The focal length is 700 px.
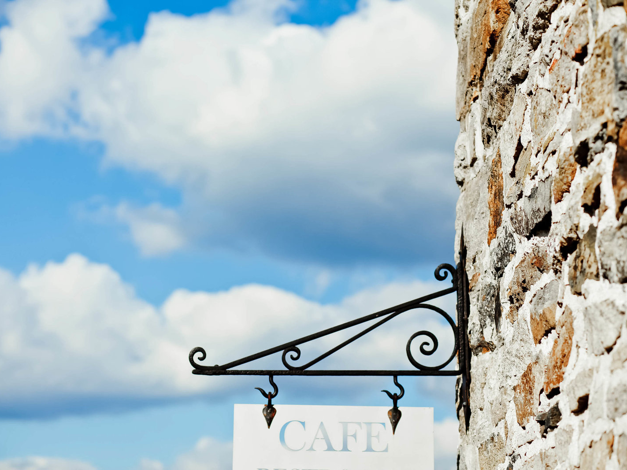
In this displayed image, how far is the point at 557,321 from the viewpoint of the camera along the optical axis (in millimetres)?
1668

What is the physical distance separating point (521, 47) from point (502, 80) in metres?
0.20

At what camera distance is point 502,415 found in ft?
7.26

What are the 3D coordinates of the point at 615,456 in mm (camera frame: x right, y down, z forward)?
(533, 390, 1237)

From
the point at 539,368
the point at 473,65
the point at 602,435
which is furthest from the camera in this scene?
the point at 473,65

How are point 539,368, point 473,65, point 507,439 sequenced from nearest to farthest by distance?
1. point 539,368
2. point 507,439
3. point 473,65

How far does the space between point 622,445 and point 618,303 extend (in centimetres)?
25

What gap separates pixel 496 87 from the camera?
2.29m

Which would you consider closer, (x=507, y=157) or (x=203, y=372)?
(x=507, y=157)

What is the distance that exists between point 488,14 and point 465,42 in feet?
1.62

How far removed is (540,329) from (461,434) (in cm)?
124

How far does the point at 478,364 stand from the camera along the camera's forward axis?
257 centimetres

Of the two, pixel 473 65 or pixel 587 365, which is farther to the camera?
pixel 473 65

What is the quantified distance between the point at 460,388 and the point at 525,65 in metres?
1.44

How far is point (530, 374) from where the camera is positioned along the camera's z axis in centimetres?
190

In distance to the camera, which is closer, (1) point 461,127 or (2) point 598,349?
(2) point 598,349

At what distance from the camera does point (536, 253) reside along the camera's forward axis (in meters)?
1.87

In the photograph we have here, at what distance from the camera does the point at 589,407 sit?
1.42m

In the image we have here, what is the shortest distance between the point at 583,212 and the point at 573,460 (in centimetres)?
53

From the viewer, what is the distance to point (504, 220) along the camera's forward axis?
2.24 meters

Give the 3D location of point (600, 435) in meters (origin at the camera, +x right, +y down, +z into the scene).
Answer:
(0.55, 0.38, 1.34)

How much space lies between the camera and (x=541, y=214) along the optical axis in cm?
179

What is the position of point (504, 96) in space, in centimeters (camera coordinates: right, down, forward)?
(61, -44, 225)
